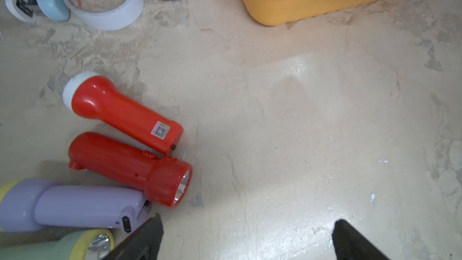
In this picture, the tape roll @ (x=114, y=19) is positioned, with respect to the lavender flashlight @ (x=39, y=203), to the right.
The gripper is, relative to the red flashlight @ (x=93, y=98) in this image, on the right.
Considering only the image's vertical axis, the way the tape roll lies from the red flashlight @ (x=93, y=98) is up.
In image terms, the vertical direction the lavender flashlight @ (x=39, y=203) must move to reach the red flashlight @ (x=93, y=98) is up.
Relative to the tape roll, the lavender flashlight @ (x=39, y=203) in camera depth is closer.
